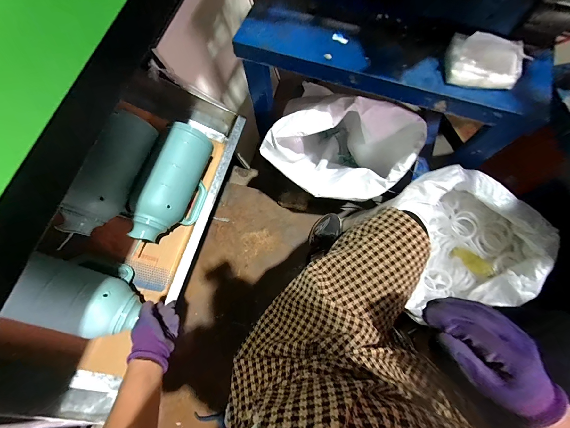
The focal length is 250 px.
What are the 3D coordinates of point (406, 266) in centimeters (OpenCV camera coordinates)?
(21.1, 9.1, 43.6)

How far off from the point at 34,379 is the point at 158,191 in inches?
21.12

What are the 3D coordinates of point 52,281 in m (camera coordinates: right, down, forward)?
(-0.563, 0.164, 0.608)

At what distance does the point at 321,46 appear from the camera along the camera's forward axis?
21.75 inches

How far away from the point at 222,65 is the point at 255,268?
2.507 ft

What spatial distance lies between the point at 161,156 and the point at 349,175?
559 millimetres

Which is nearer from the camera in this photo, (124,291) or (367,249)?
(367,249)

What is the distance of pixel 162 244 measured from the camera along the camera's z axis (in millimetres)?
806

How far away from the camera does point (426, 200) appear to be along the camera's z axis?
59.1 cm

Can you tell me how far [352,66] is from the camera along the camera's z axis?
52.7 centimetres

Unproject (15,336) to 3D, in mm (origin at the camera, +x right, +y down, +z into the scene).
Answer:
(-644, 294, 598)

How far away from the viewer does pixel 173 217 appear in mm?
738

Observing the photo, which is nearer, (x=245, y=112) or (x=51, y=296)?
(x=51, y=296)

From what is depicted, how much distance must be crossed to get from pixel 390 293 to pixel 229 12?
1.068m

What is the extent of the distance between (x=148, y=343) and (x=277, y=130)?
0.586 metres

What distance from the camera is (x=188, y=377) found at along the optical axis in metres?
0.836

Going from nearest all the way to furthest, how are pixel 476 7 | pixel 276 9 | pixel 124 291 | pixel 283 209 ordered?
pixel 476 7 < pixel 276 9 < pixel 124 291 < pixel 283 209

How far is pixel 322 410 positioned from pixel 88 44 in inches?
20.00

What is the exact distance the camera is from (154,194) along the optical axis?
69.6cm

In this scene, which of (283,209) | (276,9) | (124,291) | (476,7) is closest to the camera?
(476,7)

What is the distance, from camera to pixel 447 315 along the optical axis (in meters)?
0.292

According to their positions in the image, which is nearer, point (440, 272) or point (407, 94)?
point (407, 94)

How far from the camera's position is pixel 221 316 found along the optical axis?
90.4cm
